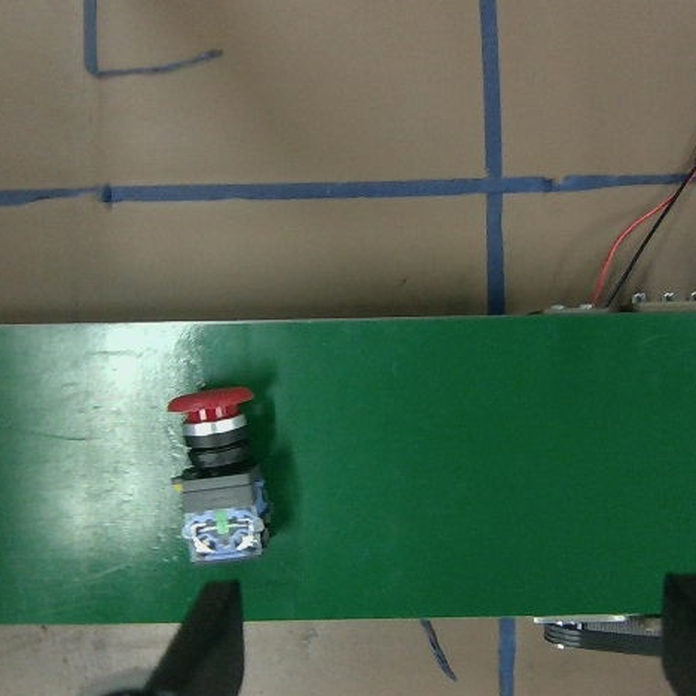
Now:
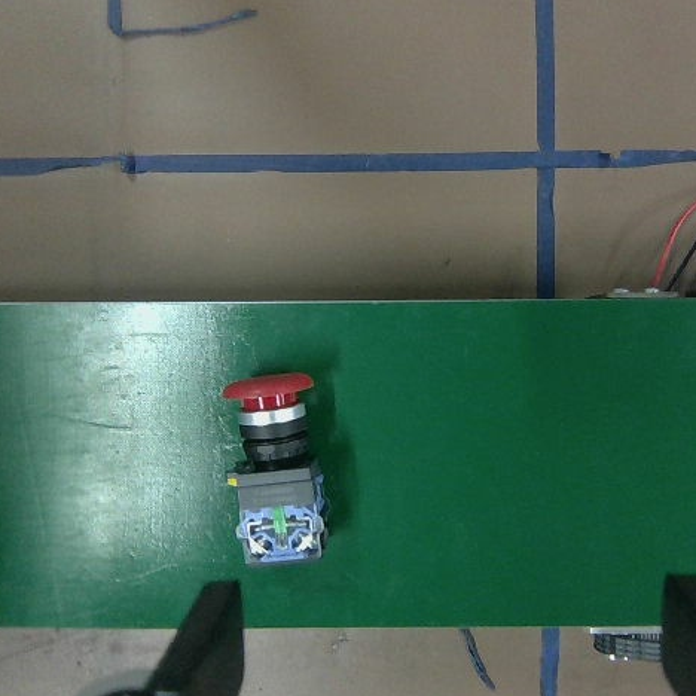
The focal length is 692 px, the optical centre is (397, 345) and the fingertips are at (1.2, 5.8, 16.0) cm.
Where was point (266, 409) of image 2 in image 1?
[208, 420]
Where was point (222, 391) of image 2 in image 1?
[168, 404]
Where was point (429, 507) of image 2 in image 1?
[366, 508]
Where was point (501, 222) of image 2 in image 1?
[453, 244]
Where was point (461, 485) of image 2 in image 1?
[396, 488]
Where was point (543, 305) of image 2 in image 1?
[469, 322]
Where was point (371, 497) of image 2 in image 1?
[310, 500]
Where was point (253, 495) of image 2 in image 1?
[198, 499]
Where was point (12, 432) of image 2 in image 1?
out of view
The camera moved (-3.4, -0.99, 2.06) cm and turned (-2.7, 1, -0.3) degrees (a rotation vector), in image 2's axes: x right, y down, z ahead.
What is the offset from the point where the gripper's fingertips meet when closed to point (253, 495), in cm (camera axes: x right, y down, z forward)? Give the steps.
Match in image 1: (198, 499)
Lens distortion: small
Without the rotation = (198, 499) rotated by (2.7, -1, 0.3) degrees = (186, 465)
Shift in x = 186 - 253 = -67 px
Pixels from centre = 186 - 397 = -211 px
Depth = (focal length * move right - pixels from centre * move ahead) / shift = (692 * (-3.4) - (-211) * 2.06) / (-67) = (-2352.8 - (-434.66)) / (-67) = -1918.14 / (-67) = 28.6 cm
Right of the camera = (x - centre x) * depth / focal length = (253 - 397) * 28.6 / 692 = -6.0 cm
Down from the camera = (y - centre y) * depth / focal length = (495 - 345) * 28.6 / 692 = 6.2 cm
From the fingertips = (right, down, depth) - fingertips = (-6.0, 6.2, 28.6) - (1.2, 5.8, 16.0) = (-7.2, 0.4, 12.6) cm
Is that point where the fingertips would close? no
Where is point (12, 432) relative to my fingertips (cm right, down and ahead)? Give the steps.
Match in image 1: out of view, so can't triangulate
Depth by eye ≈ 32.0 cm
Right of the camera = (x - centre x) * depth / focal length = (12 - 397) * 32.0 / 692 = -17.8 cm
Down from the camera = (y - centre y) * depth / focal length = (432 - 345) * 32.0 / 692 = 4.0 cm
From the fingertips = (right, down, depth) - fingertips = (-17.8, 4.0, 32.0) - (1.2, 5.8, 16.0) = (-19.0, -1.8, 16.0) cm
Is that point where the fingertips would close? no
